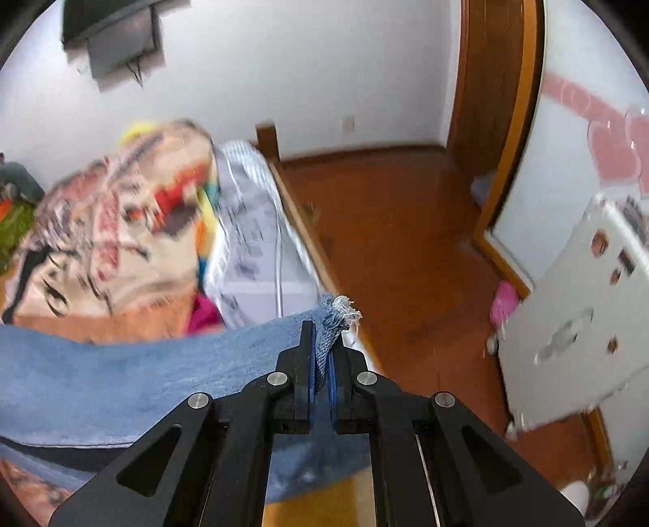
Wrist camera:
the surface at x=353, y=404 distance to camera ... 72 mm
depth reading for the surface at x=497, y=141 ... 1134 mm
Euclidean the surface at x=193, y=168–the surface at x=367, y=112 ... 1437 mm
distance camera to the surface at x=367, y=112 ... 1416 mm
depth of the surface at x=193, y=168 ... 408 mm
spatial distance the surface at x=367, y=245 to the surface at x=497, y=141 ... 1179 mm
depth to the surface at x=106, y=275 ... 260 mm
